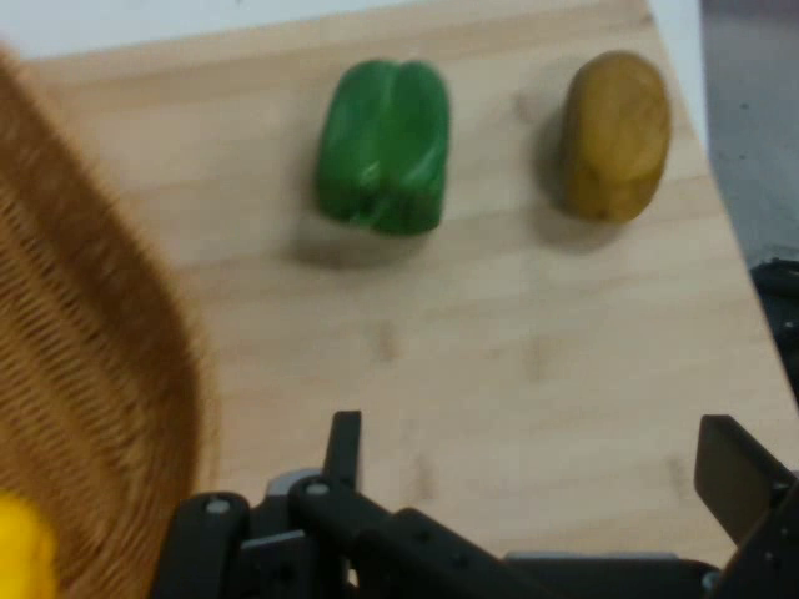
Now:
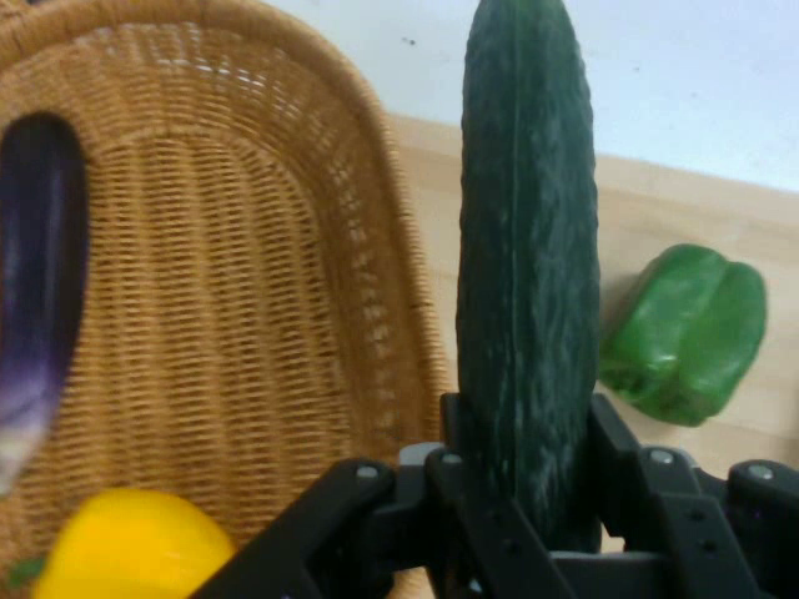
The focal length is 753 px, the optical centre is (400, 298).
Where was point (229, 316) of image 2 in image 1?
out of view
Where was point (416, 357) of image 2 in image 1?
[134, 265]
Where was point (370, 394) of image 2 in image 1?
[127, 329]
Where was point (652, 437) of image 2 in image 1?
[410, 257]
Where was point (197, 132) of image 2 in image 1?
out of view
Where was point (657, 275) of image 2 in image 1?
[336, 99]
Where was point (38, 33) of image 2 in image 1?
out of view
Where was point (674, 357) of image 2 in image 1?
[376, 164]
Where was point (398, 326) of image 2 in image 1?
[111, 247]
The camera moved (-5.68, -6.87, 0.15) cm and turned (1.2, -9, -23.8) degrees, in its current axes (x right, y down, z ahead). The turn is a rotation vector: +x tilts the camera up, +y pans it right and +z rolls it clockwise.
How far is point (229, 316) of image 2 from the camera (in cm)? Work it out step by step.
Same point in image 1: out of view, so can't triangulate
Depth by eye: about 39.9 cm
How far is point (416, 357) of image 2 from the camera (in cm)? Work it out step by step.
Same point in image 1: (134, 265)
Lens distortion: small
With the camera's turn undone = (134, 265) rotated by (-1.2, 9, 23.8) degrees = (289, 205)
Shift in y = 205 - 357 = -152 px
Pixels from centre = 205 - 298 = -93 px
Depth = (focal length * move down - pixels from centre * move ahead) / shift = (753 * (-6.87) - (-93) * 0.15) / (-152) = (-5173.11 - (-13.95)) / (-152) = -5159.16 / (-152) = 33.9 cm
